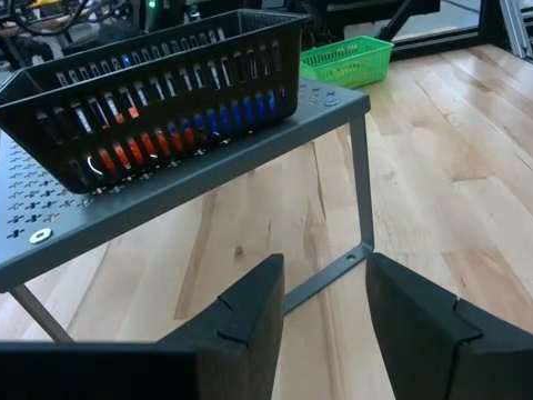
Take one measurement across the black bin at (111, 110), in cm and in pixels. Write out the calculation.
Physical size ≈ 13.3 cm
Edge pixels: (16, 141), (299, 61)
Size in pixels = √((299 - 16)² + (141 - 61)²) = 294 px
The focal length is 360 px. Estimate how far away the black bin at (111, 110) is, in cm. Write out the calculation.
Depth = focal length · physical size / size in pixels = 360 · 13.3 / 294 = 16.3 cm
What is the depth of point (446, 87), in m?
0.55
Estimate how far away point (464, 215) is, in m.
0.31
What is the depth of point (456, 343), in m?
0.06
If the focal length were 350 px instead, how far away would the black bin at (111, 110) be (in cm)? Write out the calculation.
Depth = focal length · physical size / size in pixels = 350 · 13.3 / 294 = 15.8 cm
